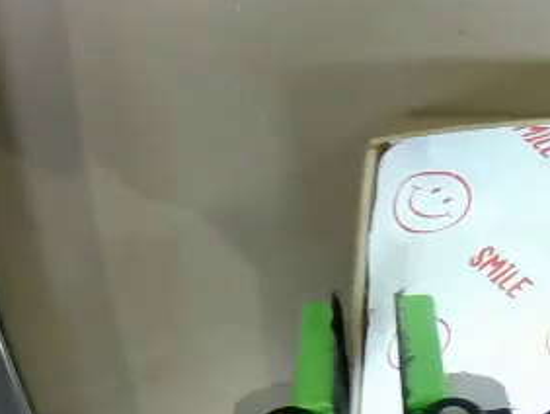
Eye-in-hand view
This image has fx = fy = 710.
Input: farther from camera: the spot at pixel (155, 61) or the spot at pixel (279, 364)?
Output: I'd go with the spot at pixel (279, 364).
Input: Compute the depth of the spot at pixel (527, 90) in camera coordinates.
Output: About 14.9 cm from the camera.
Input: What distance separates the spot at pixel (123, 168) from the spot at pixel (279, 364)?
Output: My estimate is 6.7 cm.
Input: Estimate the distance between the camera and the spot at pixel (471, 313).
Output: Somewhere near 16.9 cm.
